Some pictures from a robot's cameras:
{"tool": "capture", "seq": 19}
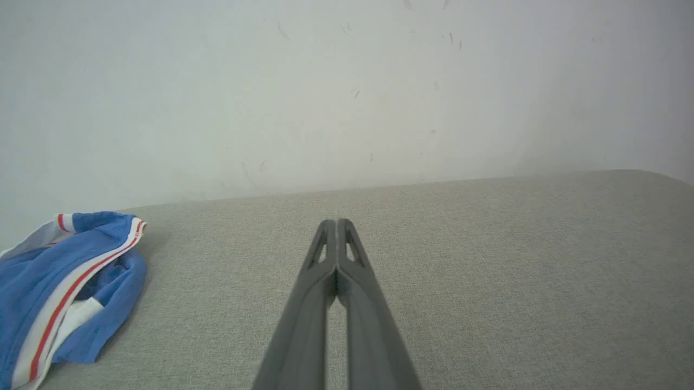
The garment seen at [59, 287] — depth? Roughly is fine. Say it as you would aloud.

Twenty-four centimetres

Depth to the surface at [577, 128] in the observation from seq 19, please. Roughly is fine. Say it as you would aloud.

Fifty-seven centimetres

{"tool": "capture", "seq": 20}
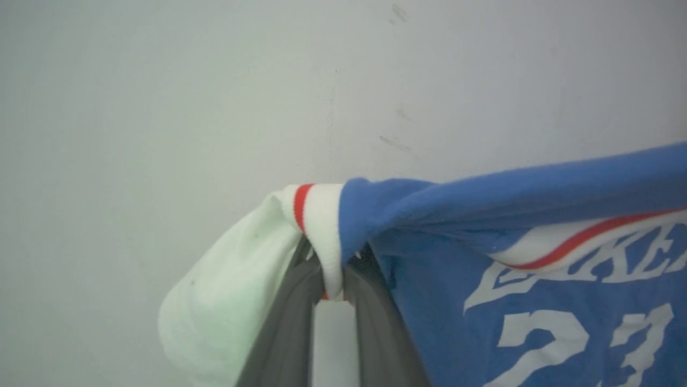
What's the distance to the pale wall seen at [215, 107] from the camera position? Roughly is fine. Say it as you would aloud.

Twenty-one centimetres

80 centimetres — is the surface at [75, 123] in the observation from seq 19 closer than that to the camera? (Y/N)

Y

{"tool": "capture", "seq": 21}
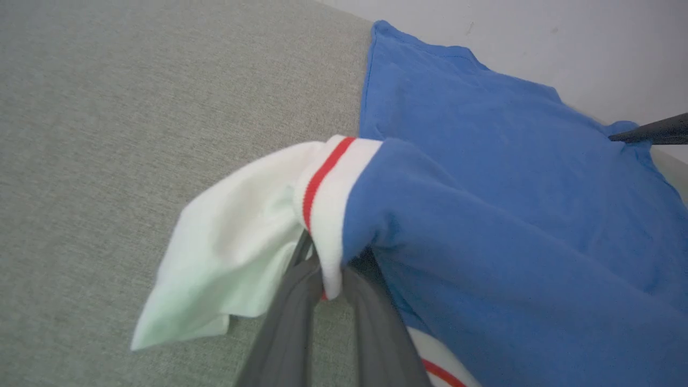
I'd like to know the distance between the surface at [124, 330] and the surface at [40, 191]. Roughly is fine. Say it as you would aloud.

Eight centimetres

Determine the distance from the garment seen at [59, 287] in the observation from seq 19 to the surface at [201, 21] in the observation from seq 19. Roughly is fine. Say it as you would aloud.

Forty centimetres

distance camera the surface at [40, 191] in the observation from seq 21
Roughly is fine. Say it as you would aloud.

Twelve centimetres

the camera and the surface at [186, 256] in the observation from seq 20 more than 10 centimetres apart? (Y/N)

Y

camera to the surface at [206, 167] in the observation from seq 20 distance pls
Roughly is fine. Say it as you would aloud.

Twenty-three centimetres

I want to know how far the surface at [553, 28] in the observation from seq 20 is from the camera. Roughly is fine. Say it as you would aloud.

Twenty centimetres

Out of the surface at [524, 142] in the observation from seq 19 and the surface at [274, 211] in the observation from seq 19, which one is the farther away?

The surface at [524, 142] in the observation from seq 19

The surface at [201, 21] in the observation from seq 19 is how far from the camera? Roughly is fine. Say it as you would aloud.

Forty-two centimetres

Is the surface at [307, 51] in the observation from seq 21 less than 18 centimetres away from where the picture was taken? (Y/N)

N

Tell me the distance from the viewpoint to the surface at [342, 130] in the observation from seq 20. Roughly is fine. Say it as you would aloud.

Twenty-two centimetres

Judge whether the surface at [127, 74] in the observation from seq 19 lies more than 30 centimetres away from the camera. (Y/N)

Y

